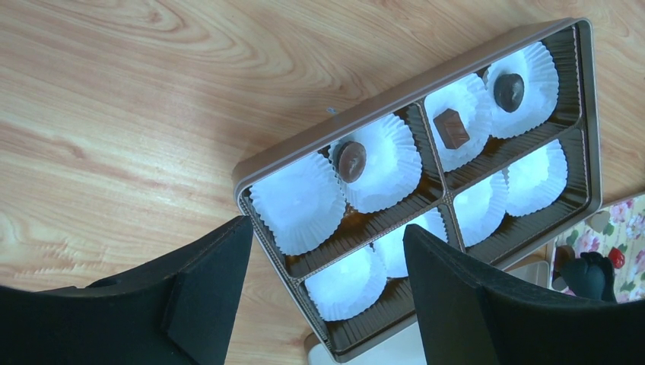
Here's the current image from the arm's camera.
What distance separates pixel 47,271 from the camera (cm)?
26.0 centimetres
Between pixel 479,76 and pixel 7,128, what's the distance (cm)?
37.4 centimetres
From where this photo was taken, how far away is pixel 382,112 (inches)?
9.7 inches
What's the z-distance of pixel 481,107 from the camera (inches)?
12.0 inches
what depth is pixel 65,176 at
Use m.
0.244 metres
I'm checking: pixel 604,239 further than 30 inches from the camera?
No
